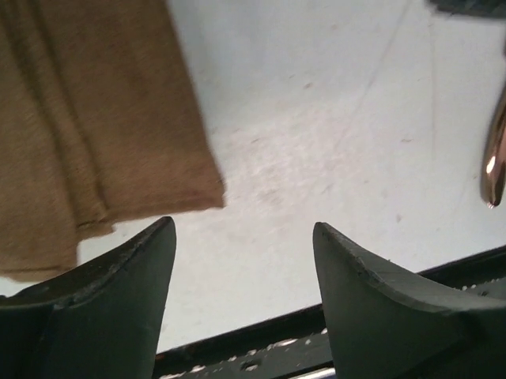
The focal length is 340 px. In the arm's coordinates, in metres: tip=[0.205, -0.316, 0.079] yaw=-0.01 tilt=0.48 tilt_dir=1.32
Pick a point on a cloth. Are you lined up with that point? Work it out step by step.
Cloth: pixel (58, 146)
Spot straight below the gripper: (228, 173)
Error right in the picture ~ -0.094 m
Error up in the picture ~ 0.024 m
Picture right, in the arm's axes = (cos(yaw), sin(yaw)) = (cos(-0.01), sin(-0.01)) = (1.000, -0.010)
Picture up, in the arm's axes = (-sin(yaw), cos(yaw)) = (0.010, 1.000)
Move = error right * picture right + error up * picture up = -0.094 * (1.000, -0.010) + 0.024 * (0.010, 1.000) = (-0.094, 0.025) m
Goal = tip + move = (0.205, -0.316) + (-0.094, 0.025) = (0.111, -0.291) m
Distance to move = sqrt((-0.094)**2 + 0.025**2) = 0.097 m
Lined up (within 0.02 m)? 0.097 >= 0.02, so no
